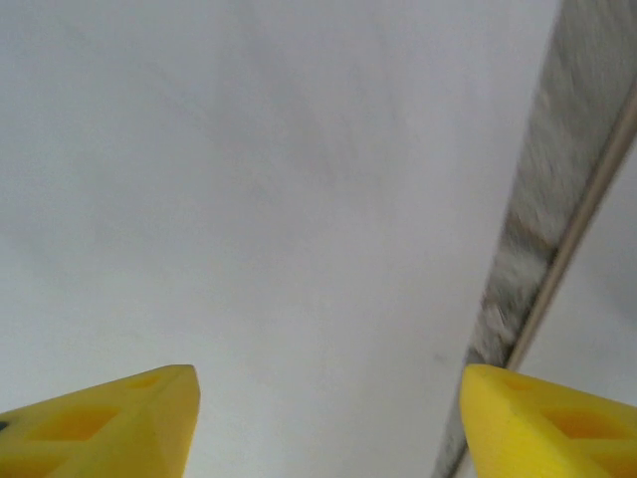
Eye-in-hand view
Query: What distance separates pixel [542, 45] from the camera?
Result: Looks like 149 millimeters.
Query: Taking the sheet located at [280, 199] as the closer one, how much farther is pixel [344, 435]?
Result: Close to 26 millimeters.
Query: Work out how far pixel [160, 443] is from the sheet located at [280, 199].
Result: 80 millimeters
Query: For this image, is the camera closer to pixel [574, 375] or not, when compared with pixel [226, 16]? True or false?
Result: False.
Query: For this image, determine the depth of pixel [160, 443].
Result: 75 millimeters, roughly.
